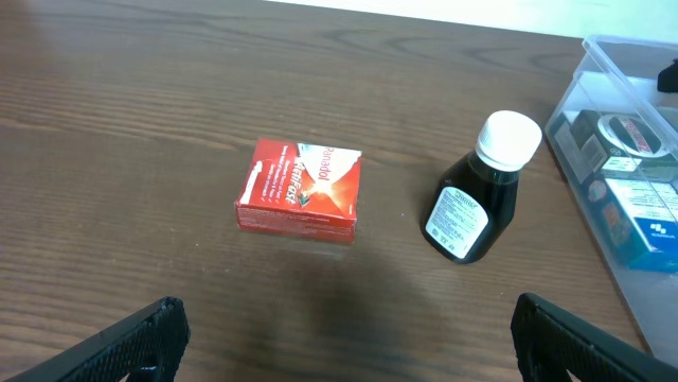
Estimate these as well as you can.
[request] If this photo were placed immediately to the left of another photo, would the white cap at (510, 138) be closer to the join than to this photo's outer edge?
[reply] yes
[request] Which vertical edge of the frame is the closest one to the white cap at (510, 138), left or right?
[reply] right
